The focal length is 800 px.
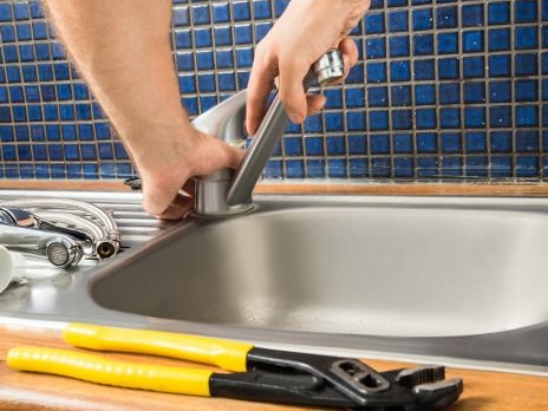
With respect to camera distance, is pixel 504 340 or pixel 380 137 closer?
pixel 504 340

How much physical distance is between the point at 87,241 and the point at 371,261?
1.10ft

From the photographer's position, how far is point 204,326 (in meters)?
0.58

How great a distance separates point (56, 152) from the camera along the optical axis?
1.31 m

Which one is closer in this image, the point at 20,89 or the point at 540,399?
the point at 540,399

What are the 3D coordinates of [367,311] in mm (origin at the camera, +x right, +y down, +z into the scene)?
(111, 125, 941)

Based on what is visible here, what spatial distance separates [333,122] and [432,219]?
0.79ft

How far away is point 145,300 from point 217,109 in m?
0.27

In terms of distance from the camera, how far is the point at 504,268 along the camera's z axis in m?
0.90

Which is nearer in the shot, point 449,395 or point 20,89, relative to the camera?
point 449,395

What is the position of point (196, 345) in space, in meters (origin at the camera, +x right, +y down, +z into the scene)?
(-0.05, 0.09, 0.53)

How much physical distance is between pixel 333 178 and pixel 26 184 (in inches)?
20.7

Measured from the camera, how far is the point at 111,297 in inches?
30.2

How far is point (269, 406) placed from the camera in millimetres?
461

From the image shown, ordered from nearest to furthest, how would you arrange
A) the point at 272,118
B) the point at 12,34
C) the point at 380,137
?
the point at 272,118
the point at 380,137
the point at 12,34

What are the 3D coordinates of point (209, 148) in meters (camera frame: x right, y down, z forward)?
(-0.07, -0.07, 0.92)

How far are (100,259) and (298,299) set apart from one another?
0.86ft

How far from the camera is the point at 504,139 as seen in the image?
3.36ft

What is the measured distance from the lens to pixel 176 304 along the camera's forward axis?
2.88 feet

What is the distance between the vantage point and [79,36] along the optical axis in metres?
0.75

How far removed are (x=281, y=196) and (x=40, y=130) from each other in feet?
1.60

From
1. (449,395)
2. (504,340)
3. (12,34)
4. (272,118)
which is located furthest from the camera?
(12,34)

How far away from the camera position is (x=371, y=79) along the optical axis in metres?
1.08
